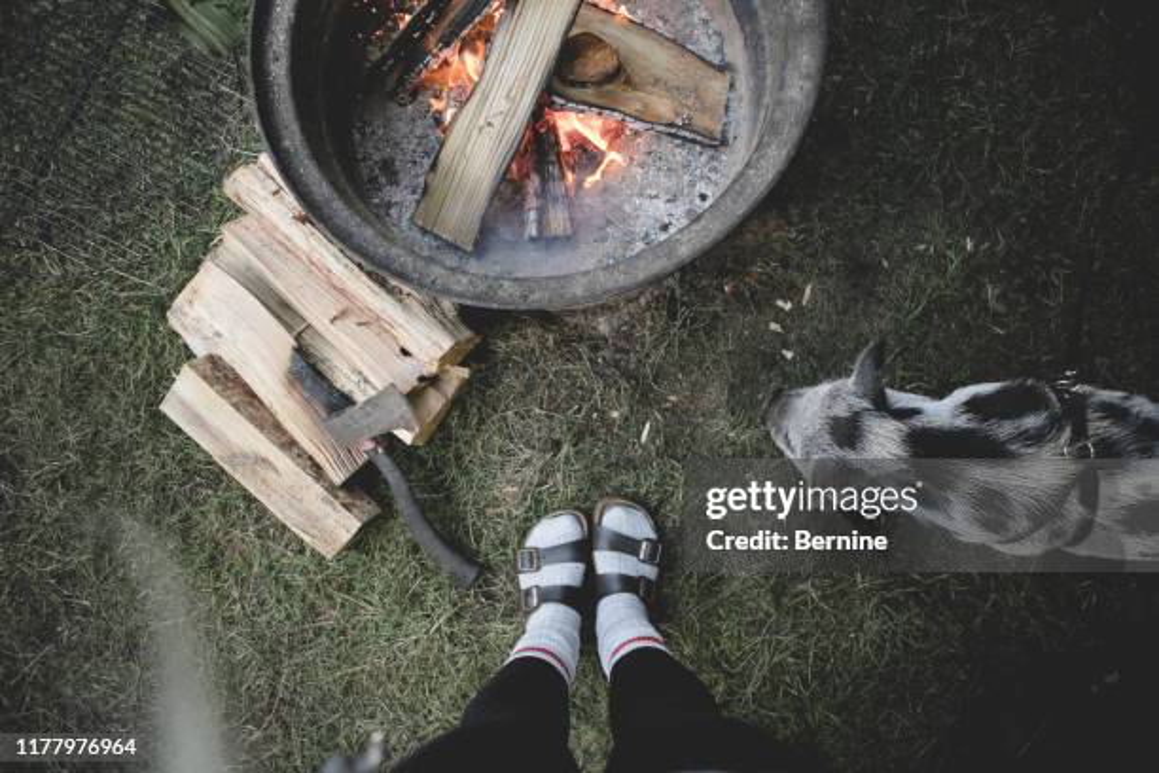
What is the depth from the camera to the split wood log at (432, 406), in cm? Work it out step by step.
Edges: (454, 366), (405, 444)
True size across the view: about 30.4 cm
Apparent size = sqrt((454 - 405)^2 + (444 - 366)^2) = 92 px
Focal length: about 800 px
Depth = focal length * true size / apparent size = 800 * 30.4 / 92 = 264.3 cm
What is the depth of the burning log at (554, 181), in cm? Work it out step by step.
Edges: (550, 125), (553, 237)
True size across the view: about 33.2 cm
Apparent size = sqrt((553 - 550)^2 + (237 - 125)^2) = 112 px
Depth = focal length * true size / apparent size = 800 * 33.2 / 112 = 237.1 cm
